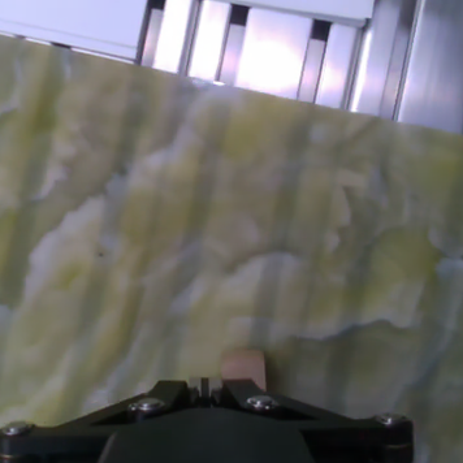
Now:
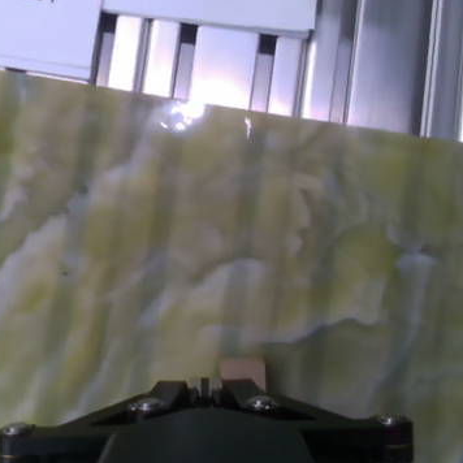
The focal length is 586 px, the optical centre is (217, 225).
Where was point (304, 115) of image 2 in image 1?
[354, 105]
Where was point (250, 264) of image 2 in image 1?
[285, 258]
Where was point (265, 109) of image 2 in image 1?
[313, 99]
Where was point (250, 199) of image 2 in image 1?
[290, 192]
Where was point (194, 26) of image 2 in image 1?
[245, 8]
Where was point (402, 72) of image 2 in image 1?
[460, 67]
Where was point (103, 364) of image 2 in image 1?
[133, 347]
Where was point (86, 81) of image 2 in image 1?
[132, 60]
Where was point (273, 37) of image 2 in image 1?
[327, 23]
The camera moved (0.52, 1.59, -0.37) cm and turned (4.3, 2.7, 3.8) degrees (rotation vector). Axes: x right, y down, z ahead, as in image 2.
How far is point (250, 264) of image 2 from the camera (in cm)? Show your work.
Same point in image 1: (285, 258)
Lens distortion: small
Corrected for the turn = (285, 258) rotated by (-4.3, -2.7, -3.8) degrees = (261, 298)
Shift in y = 298 − 264 = 34 px
Pixels from centre = 298 − 225 = 73 px
Depth = (focal length × move down − pixels from centre × move ahead) / shift = (586 × 1.59 − 73 × (-0.37)) / 34 = (931.74 − (-27.01)) / 34 = 958.75 / 34 = 28.2 cm
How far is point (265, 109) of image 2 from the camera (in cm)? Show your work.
Same point in image 1: (313, 99)
Lens distortion: small
Corrected for the turn = (313, 99) rotated by (-4.3, -2.7, -3.8) degrees = (277, 140)
Shift in y = 140 − 109 = 31 px
Pixels from centre = 140 − 225 = -85 px
Depth = (focal length × move down − pixels from centre × move ahead) / shift = (586 × 1.59 − (-85) × (-0.37)) / 31 = (931.74 − 31.45) / 31 = 900.29 / 31 = 29.0 cm
